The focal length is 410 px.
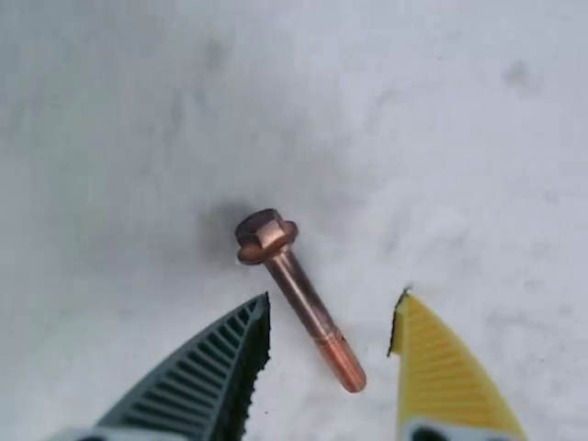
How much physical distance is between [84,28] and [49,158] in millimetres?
38

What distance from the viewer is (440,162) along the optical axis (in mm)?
164

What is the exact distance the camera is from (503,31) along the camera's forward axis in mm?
168

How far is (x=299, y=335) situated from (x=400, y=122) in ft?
0.287

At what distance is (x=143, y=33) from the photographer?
0.122 meters

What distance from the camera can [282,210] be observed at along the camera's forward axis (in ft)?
0.470

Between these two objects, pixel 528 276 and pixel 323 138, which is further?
pixel 528 276

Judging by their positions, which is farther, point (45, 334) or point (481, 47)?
point (481, 47)

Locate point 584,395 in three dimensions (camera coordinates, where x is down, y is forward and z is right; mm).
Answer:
(91, 215, 151)

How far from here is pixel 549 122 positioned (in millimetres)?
183

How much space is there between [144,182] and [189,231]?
20mm

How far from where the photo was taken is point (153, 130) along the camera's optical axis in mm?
126

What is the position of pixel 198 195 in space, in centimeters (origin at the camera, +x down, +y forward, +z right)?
(-0.8, 13.3, -3.1)

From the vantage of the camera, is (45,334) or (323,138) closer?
(45,334)

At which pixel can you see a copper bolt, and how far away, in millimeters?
(297, 293), 139 millimeters

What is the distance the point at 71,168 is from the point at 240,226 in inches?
2.02

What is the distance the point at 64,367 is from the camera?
0.409 feet

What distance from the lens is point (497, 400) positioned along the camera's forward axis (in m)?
0.089
